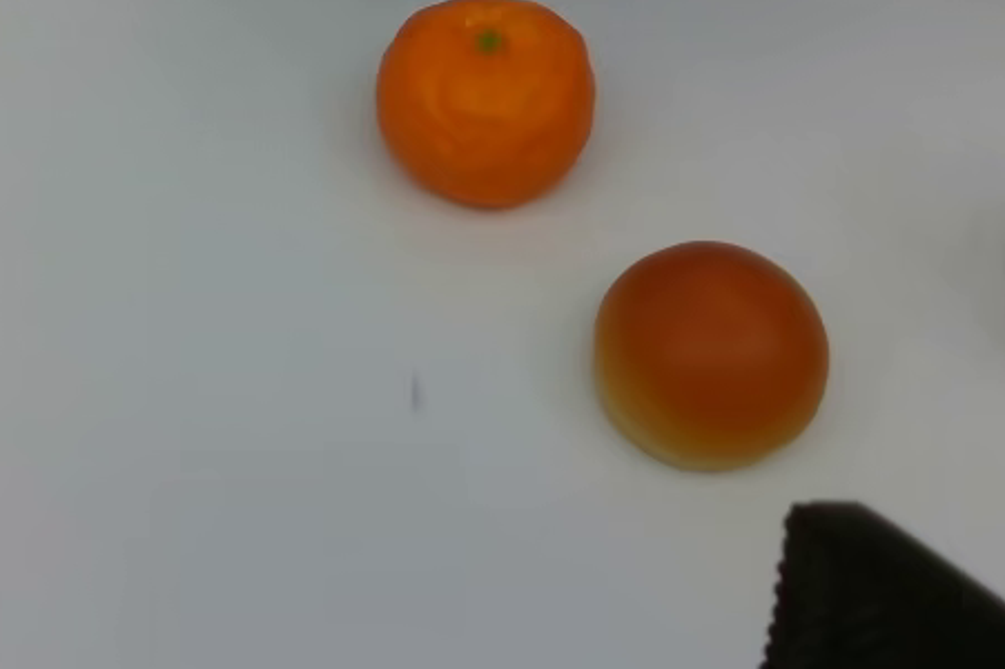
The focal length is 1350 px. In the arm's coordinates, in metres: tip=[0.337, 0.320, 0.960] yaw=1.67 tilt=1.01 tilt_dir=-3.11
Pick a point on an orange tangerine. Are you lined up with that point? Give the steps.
Orange tangerine: pixel (482, 101)
Going straight down, the gripper lands: below the image
Gap right in the image: about 0.063 m
Gap up in the image: about 0.220 m
Image right, in the arm's axes = (cos(yaw), sin(yaw)) = (cos(1.67), sin(1.67)) = (-0.099, 0.995)
Image up, in the arm's axes = (-sin(yaw), cos(yaw)) = (-0.995, -0.099)
Move = gap right * image right + gap up * image up = 0.063 * (-0.099, 0.995) + 0.220 * (-0.995, -0.099) = (-0.225, 0.041) m
New position = tip + move = (0.337, 0.320) + (-0.225, 0.041) = (0.112, 0.361) m
Length of the move = sqrt((-0.225)^2 + 0.041^2) = 0.229 m
Lined up (within 0.02 m)? 0.229 >= 0.02, so no
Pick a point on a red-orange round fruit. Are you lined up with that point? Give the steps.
Red-orange round fruit: pixel (709, 355)
Going straight down, the gripper lands: below the image
Gap right in the image: about 0.115 m
Gap up in the image: about 0.127 m
Image right, in the arm's axes = (cos(yaw), sin(yaw)) = (cos(1.67), sin(1.67)) = (-0.099, 0.995)
Image up, in the arm's axes = (-sin(yaw), cos(yaw)) = (-0.995, -0.099)
Move = gap right * image right + gap up * image up = 0.115 * (-0.099, 0.995) + 0.127 * (-0.995, -0.099) = (-0.138, 0.102) m
New position = tip + move = (0.337, 0.320) + (-0.138, 0.102) = (0.199, 0.422) m
Length of the move = sqrt((-0.138)^2 + 0.102^2) = 0.172 m
Lined up (within 0.02 m)? 0.172 >= 0.02, so no
